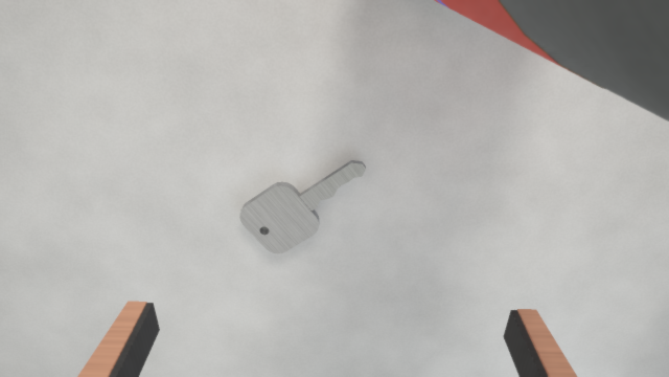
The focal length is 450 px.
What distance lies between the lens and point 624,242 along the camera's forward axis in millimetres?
192

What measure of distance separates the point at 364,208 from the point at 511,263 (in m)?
0.070

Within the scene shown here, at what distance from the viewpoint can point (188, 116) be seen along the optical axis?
169mm

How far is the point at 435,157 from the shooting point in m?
0.175

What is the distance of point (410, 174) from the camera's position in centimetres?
17.9

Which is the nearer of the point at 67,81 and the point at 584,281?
the point at 67,81

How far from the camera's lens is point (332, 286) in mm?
205

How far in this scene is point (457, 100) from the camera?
6.48 inches

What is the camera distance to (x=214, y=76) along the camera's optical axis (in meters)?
0.162

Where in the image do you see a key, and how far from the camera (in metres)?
[293,209], 0.183 metres

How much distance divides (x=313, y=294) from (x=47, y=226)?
118 millimetres

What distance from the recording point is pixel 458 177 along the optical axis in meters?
0.179

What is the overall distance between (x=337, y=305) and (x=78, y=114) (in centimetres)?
13.3

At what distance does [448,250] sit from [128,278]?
0.144m

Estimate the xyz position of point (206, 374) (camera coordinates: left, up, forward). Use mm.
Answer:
(66, -96, 233)

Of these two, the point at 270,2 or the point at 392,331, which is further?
the point at 392,331

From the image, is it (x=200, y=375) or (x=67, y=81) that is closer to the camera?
(x=67, y=81)

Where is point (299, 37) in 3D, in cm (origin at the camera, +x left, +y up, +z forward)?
(1.2, 5.2, 15.5)
